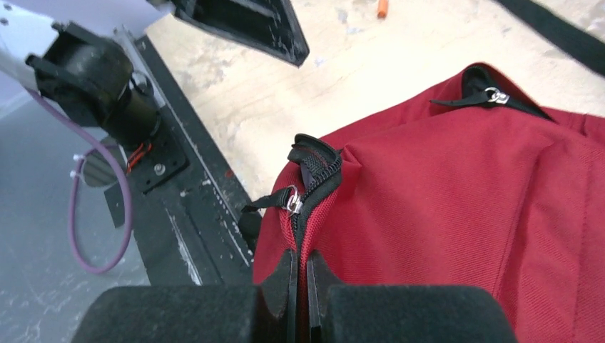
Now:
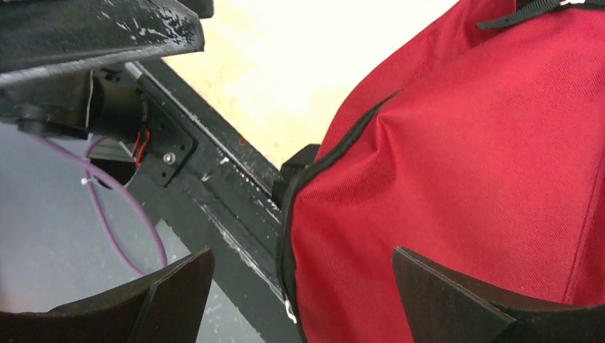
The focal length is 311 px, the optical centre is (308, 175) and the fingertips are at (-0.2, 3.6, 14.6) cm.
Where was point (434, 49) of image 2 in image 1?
[404, 117]
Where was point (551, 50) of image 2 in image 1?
[481, 126]
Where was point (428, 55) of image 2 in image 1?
[399, 120]
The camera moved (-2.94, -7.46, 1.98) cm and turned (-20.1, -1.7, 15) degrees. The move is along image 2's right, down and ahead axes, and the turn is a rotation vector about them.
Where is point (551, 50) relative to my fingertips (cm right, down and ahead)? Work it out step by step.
Match in image 1: (481, 126)
Lens distortion: small
Without the rotation = (481, 126) rotated by (20.1, 1.7, -15) degrees = (485, -55)
Shift in y = -55 - 50 = -105 px
Pixels from centre = -55 - 175 = -230 px
Depth = (focal length * move down - pixels from centre * move ahead) / shift = (311 * (-7.46) - (-230) * 1.98) / (-105) = (-2320.06 - (-455.4)) / (-105) = -1864.66 / (-105) = 17.8 cm
Right of the camera ~ 14.2 cm
Down from the camera ~ -7.2 cm
Offset = (right, down, depth) - fingertips = (14.2, -7.2, 17.8) - (-0.2, 3.6, 14.6) = (14.4, -10.8, 3.2) cm
Between the fingers? no
